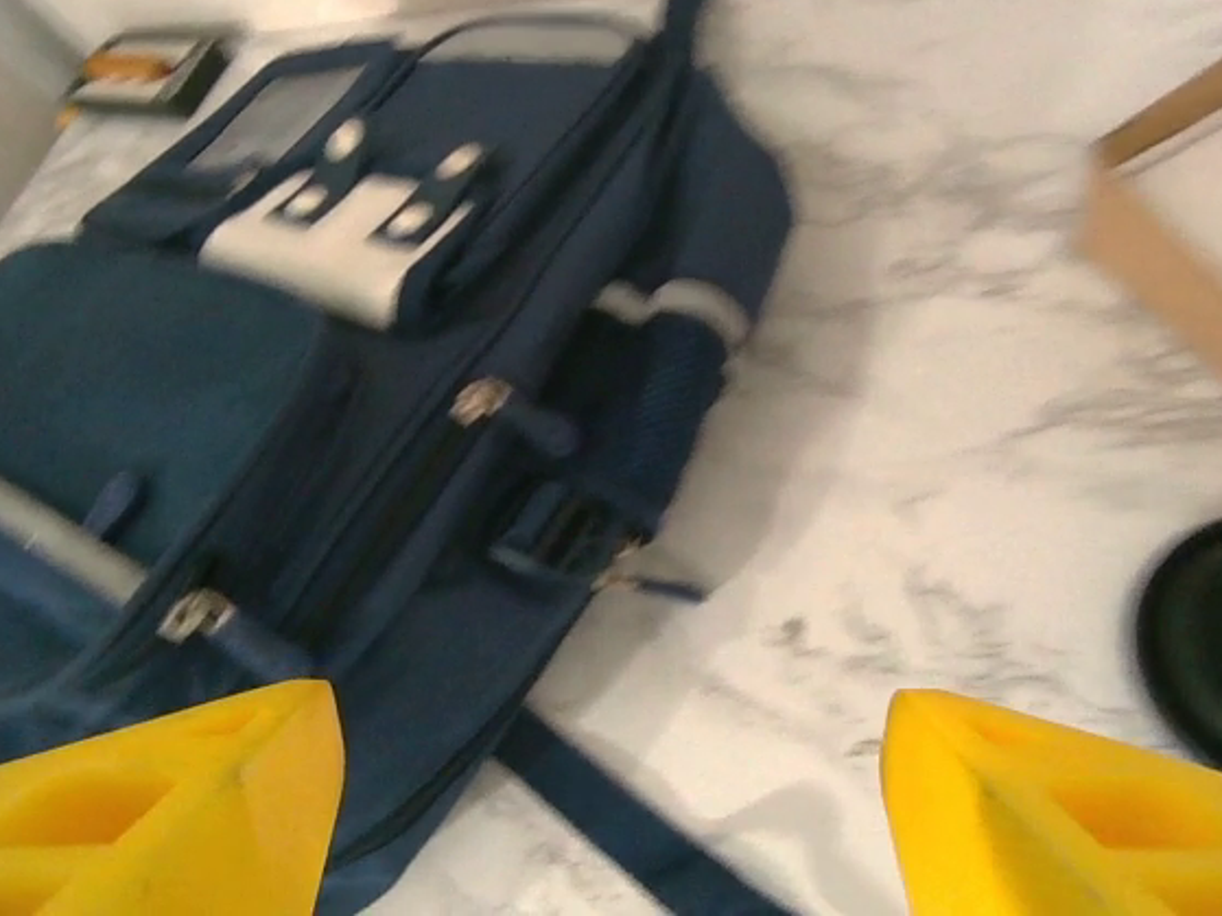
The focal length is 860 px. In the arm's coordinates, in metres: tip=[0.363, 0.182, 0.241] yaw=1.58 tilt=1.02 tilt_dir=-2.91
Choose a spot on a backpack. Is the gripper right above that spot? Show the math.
Backpack: at (357, 390)
Where the gripper would land: (850, 863)
Gap right in the image ≈ -0.126 m
Gap up in the image ≈ 0.131 m
Image right, in the arm's axes = (cos(yaw), sin(yaw)) = (cos(1.58), sin(1.58)) = (-0.009, 1.000)
Image up, in the arm's axes = (-sin(yaw), cos(yaw)) = (-1.000, -0.009)
Move = gap right × image right + gap up × image up = -0.126 × (-0.009, 1.000) + 0.131 × (-1.000, -0.009) = (-0.130, -0.127) m
Goal = tip + move = (0.363, 0.182) + (-0.130, -0.127) = (0.233, 0.055) m
Distance to move = √((-0.130)² + (-0.127)²) = 0.182 m
Lined up (within 0.02 m)? 0.182 ≥ 0.02, so no
